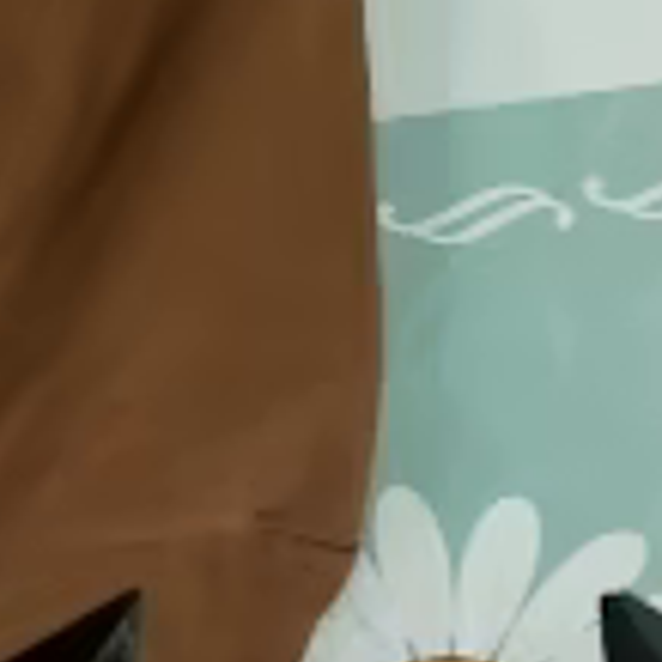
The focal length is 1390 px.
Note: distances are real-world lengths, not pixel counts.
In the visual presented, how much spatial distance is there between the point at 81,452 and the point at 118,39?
86mm

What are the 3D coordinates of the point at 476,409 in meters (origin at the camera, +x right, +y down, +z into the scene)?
(0.029, 0.016, 0.274)

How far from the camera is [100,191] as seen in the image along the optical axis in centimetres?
26.5

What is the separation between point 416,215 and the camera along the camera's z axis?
0.847 feet

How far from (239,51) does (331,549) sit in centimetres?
10.9

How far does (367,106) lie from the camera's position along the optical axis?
0.251m

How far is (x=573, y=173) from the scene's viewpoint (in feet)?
0.821

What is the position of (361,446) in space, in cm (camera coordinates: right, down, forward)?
(0.6, 2.4, 28.3)

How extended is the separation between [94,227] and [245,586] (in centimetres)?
8.6

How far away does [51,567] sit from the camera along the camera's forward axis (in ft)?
0.989

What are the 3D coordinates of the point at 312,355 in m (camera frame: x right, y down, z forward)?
(-0.004, 0.005, 0.273)

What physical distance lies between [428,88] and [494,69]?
1.2 cm

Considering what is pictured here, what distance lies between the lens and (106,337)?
0.274 m

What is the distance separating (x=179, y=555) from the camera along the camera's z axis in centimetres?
29.7

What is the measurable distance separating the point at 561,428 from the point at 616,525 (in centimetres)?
2.7

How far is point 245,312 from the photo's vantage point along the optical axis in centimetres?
27.0

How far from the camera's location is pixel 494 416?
0.275 m

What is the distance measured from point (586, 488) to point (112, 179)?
113 mm
